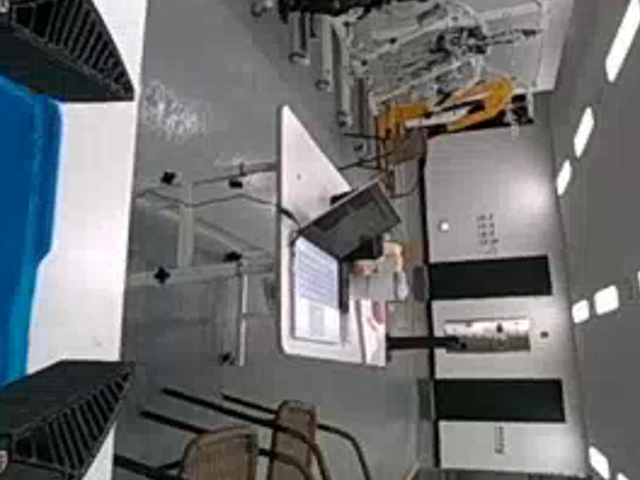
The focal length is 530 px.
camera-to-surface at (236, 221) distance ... 2.66 metres
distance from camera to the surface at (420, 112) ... 6.57 metres
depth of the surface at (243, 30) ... 2.86 metres
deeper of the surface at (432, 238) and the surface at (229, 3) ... The surface at (432, 238)
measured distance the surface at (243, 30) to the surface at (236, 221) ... 1.08 metres
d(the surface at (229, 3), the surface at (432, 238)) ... 7.56 metres
